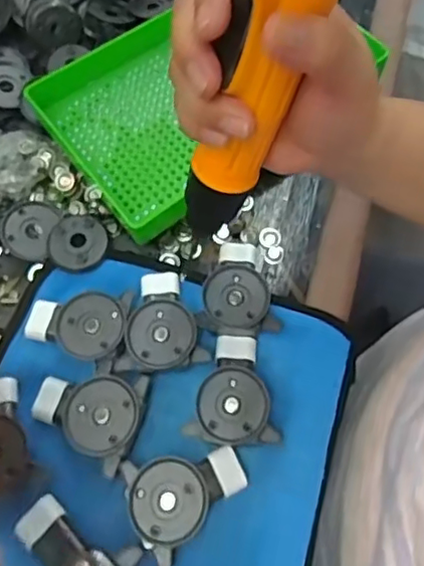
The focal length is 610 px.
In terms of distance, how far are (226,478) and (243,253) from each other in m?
0.140

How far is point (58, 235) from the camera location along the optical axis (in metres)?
0.428

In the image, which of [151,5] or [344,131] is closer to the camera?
[344,131]

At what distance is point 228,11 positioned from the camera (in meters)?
0.205

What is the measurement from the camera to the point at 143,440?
39.5 centimetres

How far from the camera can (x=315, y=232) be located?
0.444 m

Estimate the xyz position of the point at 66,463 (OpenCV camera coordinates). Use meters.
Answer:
(-0.084, 0.101, 0.386)

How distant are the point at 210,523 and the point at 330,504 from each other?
0.094 m

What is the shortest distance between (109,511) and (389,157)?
9.83 inches

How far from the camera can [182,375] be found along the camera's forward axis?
40.1cm

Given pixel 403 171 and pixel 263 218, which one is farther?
pixel 263 218

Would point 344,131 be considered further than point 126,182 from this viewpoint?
No

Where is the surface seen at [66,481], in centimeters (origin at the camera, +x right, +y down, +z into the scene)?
(-8.3, 11.0, 38.3)

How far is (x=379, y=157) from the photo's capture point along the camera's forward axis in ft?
0.937

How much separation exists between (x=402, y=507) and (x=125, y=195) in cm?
25.8

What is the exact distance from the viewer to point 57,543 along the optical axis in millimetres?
363

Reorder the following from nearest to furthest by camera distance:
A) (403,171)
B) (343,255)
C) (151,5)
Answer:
(403,171), (343,255), (151,5)

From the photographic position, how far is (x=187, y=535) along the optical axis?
14.09 inches

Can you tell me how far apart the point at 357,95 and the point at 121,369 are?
23.4cm

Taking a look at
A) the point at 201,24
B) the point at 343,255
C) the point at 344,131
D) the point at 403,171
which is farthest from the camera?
the point at 343,255

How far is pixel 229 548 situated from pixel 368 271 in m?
0.261

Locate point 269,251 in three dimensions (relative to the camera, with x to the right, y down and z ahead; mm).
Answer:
(41, -24, 438)

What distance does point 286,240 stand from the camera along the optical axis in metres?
0.439
